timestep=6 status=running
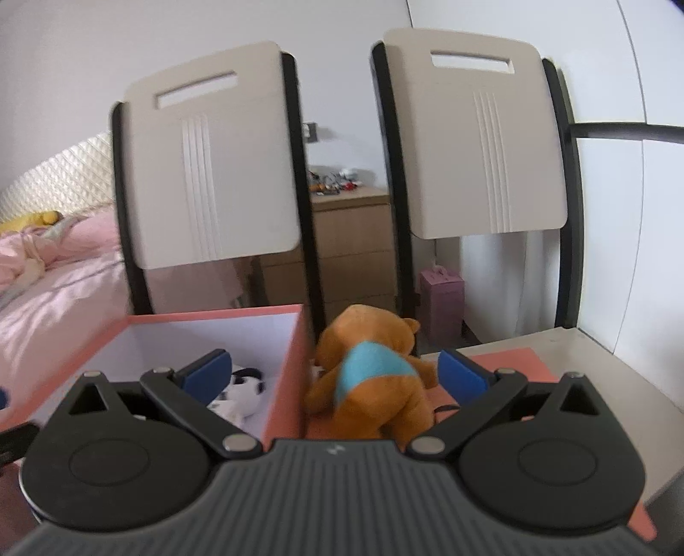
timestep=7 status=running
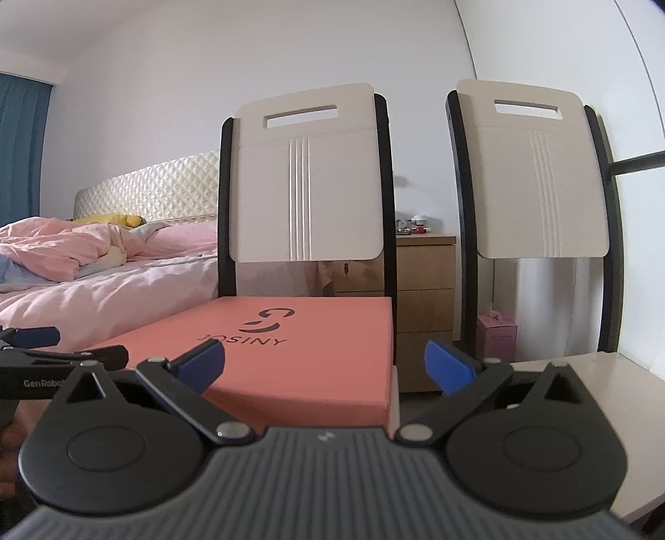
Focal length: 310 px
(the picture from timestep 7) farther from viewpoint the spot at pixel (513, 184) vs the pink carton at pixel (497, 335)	the pink carton at pixel (497, 335)
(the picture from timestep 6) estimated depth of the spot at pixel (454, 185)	42.2cm
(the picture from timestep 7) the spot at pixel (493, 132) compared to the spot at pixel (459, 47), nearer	the spot at pixel (493, 132)
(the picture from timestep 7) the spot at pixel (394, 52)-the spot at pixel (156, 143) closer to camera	the spot at pixel (394, 52)
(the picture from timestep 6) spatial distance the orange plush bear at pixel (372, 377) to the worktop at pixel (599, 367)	37.0cm
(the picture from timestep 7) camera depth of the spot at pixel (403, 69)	124.3cm
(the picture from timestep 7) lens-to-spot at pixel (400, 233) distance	119.9cm
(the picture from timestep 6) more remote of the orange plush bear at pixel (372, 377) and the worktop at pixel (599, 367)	the worktop
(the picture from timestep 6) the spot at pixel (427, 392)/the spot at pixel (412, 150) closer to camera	the spot at pixel (427, 392)
